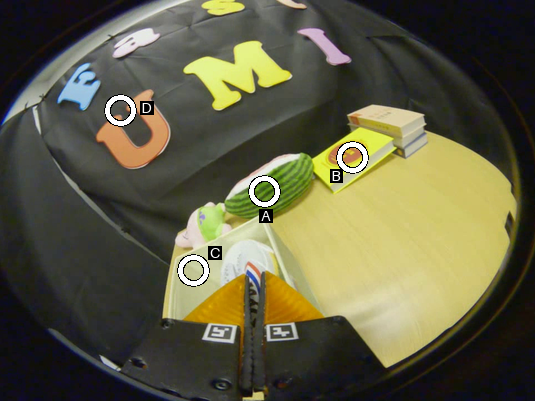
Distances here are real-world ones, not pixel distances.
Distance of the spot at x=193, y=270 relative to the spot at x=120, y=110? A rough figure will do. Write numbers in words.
seventy-seven centimetres
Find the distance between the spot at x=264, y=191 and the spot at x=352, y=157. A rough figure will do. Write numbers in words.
thirty-one centimetres
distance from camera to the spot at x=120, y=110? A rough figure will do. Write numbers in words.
forty-five centimetres
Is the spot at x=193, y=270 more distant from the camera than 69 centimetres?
no
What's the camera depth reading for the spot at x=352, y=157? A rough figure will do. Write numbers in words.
fifty-one centimetres
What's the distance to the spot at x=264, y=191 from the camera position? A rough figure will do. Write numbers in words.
forty-six centimetres
